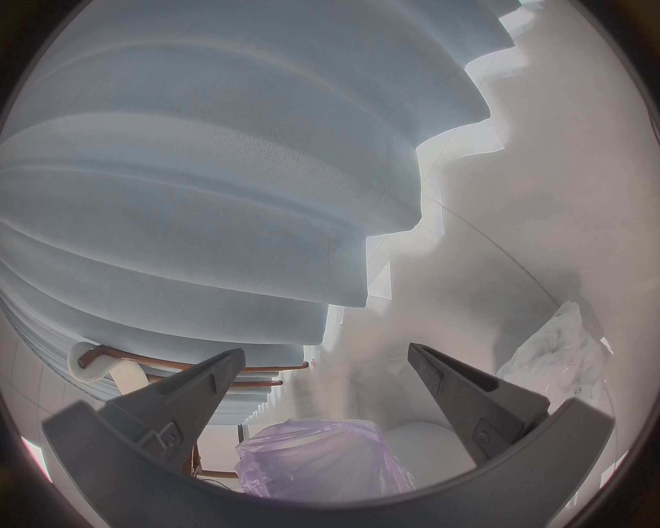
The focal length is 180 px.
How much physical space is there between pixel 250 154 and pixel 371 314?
33.5 cm

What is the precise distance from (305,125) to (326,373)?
0.55 metres

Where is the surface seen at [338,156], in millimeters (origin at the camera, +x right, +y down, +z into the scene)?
(10, -116, 172)

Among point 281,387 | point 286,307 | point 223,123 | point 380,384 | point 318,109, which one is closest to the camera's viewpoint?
point 223,123

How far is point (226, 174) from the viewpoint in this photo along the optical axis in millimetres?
188

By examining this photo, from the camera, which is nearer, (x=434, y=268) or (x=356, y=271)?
(x=434, y=268)

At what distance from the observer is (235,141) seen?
0.449 feet

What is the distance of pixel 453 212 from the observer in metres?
0.22

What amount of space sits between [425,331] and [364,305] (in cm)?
12.0

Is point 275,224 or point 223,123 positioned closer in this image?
point 223,123

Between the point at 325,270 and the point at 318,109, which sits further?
the point at 325,270

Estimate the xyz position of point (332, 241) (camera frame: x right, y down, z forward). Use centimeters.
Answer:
(0.6, -3.9, 30.0)

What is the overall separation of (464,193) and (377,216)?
0.14 m

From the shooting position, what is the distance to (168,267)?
0.579ft

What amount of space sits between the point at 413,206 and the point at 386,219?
0.04 metres

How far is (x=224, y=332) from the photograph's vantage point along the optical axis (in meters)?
0.34

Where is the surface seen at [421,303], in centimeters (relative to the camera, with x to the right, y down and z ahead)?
(14.4, 6.0, 25.4)

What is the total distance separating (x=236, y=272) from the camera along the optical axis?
0.22 meters

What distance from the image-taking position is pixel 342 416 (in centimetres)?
35.7

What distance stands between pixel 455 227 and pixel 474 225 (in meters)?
0.03

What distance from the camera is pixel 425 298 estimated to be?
0.820 ft

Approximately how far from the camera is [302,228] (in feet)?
0.91

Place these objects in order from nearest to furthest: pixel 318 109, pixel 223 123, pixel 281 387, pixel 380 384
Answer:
1. pixel 223 123
2. pixel 318 109
3. pixel 380 384
4. pixel 281 387
